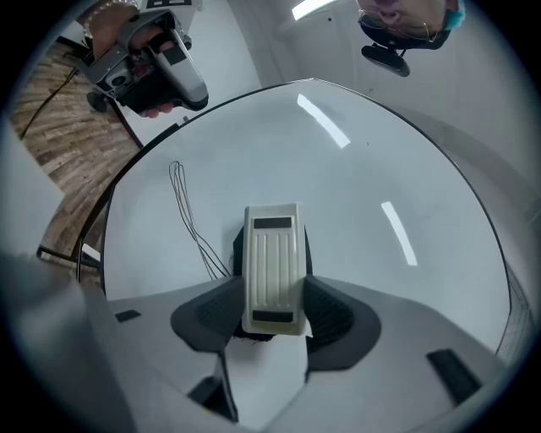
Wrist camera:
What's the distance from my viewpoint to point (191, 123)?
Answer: Somewhere near 30.2 centimeters.
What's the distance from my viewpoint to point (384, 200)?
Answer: Somewhere near 13.4 centimeters.
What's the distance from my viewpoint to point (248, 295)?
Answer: Somewhere near 10.4 centimeters.
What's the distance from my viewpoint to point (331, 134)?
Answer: Somewhere near 19.6 centimeters.
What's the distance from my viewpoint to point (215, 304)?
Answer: Somewhere near 6.8 centimeters.
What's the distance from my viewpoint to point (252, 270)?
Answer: Somewhere near 10.9 centimeters.
